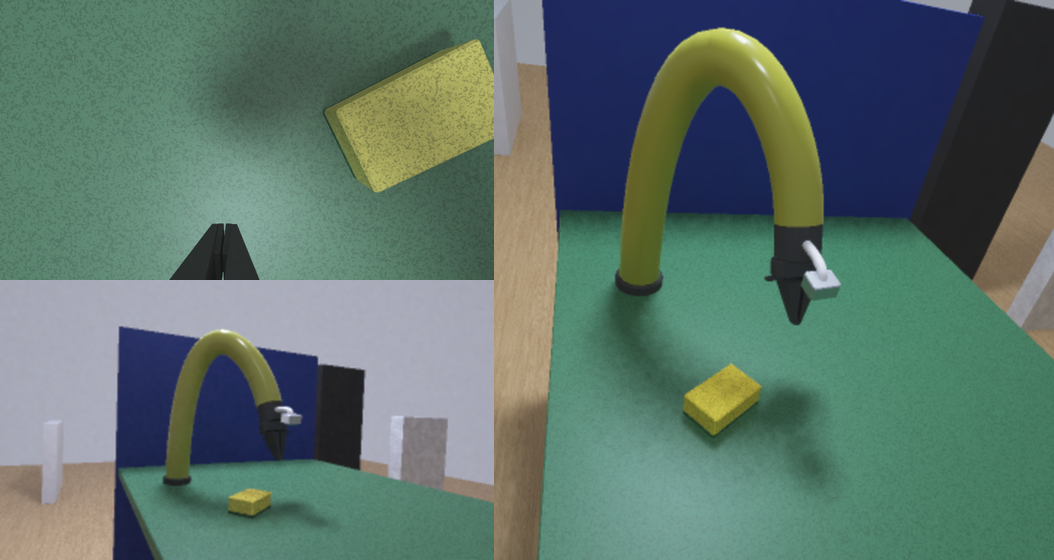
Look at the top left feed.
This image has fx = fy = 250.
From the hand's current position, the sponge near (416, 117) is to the right.
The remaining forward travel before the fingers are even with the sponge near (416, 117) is 7.8 cm.
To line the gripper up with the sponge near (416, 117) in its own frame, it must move 2.7 cm up.
